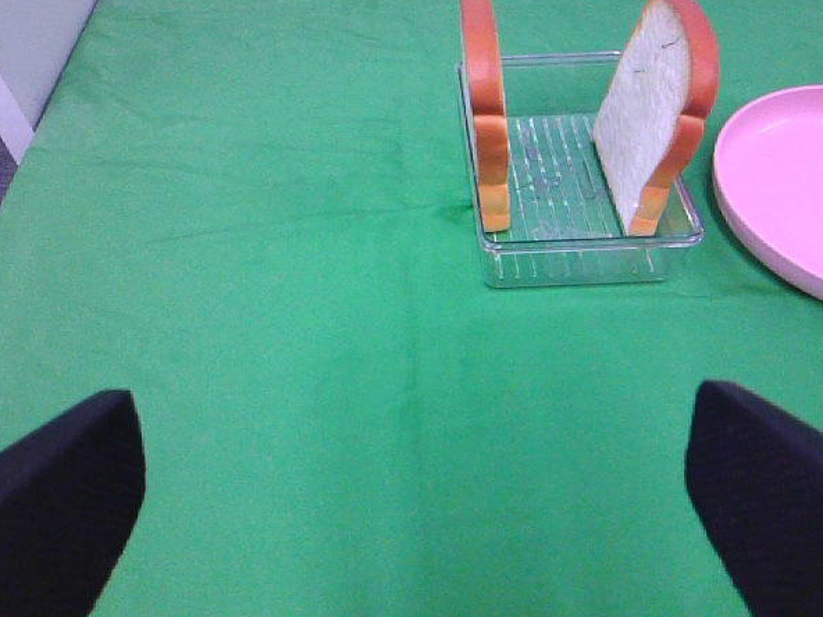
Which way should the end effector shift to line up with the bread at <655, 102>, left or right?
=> Right.
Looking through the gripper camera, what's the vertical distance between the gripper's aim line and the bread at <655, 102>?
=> 0.8 cm up.
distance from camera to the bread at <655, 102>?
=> 42.8 cm.
